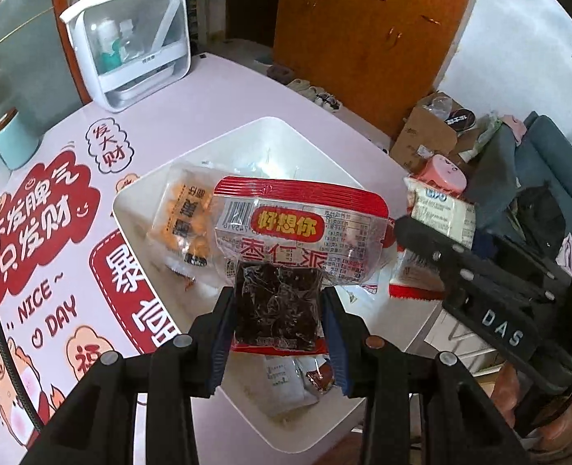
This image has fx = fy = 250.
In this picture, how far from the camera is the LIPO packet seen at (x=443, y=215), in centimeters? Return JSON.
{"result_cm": 14.1}
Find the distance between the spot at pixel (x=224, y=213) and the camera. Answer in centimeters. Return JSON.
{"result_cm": 13.6}
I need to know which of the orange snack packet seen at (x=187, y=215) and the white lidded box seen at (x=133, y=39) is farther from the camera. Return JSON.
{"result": "white lidded box"}
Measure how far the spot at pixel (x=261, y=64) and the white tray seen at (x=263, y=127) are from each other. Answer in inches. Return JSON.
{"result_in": 86.4}
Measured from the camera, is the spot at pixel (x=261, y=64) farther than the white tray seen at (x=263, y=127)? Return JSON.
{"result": true}
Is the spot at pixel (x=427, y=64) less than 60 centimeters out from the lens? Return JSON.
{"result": false}
